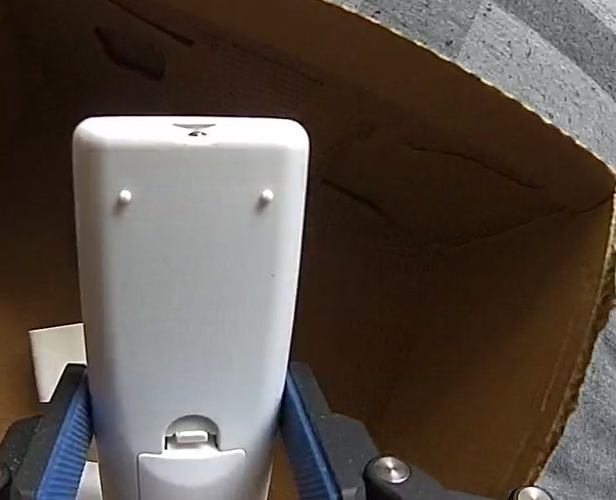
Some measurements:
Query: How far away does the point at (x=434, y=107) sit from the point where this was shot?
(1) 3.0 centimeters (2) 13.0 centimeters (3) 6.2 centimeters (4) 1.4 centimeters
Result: (2)
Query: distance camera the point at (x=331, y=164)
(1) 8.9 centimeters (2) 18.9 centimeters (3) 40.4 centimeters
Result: (2)
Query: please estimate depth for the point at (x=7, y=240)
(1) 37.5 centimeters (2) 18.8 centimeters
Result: (2)
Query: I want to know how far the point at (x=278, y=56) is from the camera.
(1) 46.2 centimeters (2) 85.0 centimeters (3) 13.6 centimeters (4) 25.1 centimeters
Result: (3)
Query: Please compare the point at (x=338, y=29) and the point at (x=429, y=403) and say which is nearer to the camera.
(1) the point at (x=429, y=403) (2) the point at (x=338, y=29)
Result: (2)
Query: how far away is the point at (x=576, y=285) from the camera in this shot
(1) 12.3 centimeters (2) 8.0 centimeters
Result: (1)
